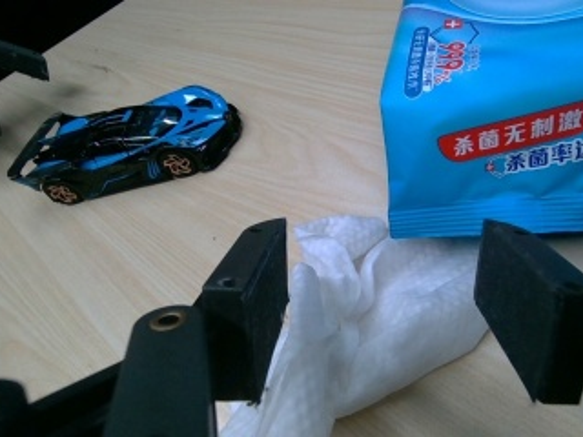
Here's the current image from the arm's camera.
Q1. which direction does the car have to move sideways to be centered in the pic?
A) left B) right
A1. B

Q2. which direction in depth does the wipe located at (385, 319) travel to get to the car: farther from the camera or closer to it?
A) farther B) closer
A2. A

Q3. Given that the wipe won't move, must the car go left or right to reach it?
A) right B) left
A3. A

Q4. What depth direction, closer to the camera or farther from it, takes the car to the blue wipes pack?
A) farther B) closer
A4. B

